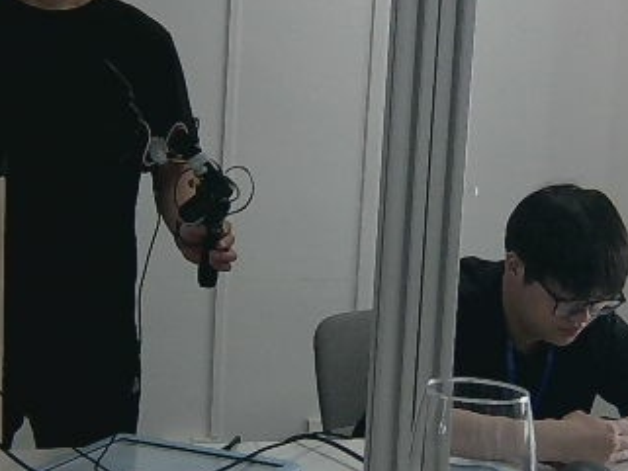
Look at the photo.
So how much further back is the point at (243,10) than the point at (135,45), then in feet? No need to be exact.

3 feet

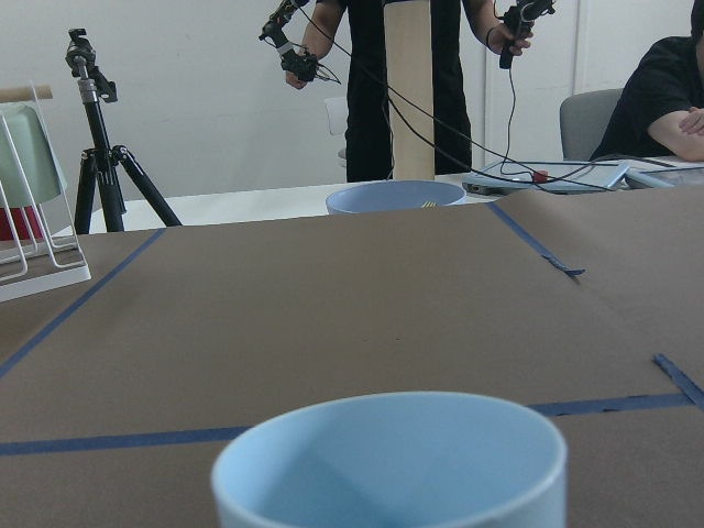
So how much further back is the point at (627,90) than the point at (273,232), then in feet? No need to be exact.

3 feet

